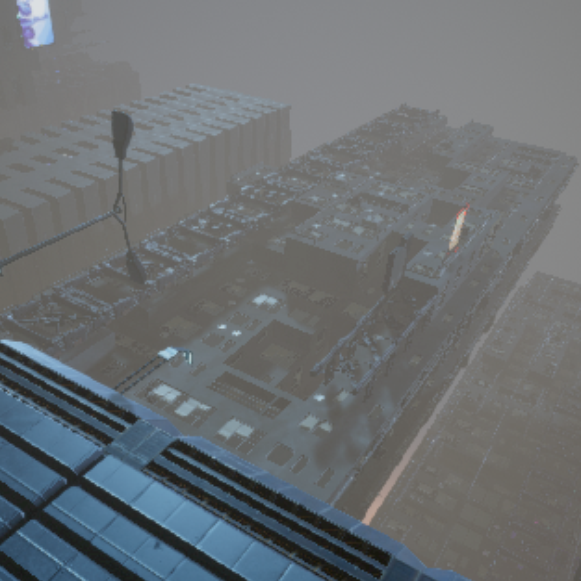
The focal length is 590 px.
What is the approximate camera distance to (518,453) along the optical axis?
66.0 metres

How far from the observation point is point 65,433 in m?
11.5

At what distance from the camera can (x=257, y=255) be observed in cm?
4750

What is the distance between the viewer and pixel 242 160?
265 feet

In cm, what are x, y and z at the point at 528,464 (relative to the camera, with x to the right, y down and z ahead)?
(2600, 1945, 6462)

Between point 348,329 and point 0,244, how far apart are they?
32.6 metres

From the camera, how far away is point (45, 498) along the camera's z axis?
401 inches

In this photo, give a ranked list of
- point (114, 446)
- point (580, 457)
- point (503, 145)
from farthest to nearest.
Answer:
point (503, 145) → point (580, 457) → point (114, 446)

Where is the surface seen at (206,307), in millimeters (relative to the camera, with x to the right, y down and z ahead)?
(-5998, 1378, 41975)

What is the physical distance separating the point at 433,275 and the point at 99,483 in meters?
34.5

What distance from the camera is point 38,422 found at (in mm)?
11714

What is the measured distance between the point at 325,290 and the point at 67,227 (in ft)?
91.6

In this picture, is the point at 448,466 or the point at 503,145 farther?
the point at 503,145

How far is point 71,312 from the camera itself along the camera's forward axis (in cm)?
3737

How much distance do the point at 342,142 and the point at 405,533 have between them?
41.2 m

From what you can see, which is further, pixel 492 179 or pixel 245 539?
pixel 492 179

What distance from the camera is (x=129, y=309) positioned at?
37141 mm

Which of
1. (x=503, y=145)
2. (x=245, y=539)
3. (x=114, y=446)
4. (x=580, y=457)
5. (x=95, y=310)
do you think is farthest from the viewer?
(x=503, y=145)

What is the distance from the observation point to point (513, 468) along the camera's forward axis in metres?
63.9

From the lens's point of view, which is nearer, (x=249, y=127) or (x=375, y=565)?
(x=375, y=565)

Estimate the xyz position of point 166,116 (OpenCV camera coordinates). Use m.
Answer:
(-16.25, -21.92, 79.37)

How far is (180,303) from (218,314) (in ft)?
9.01

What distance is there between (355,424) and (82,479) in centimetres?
2370
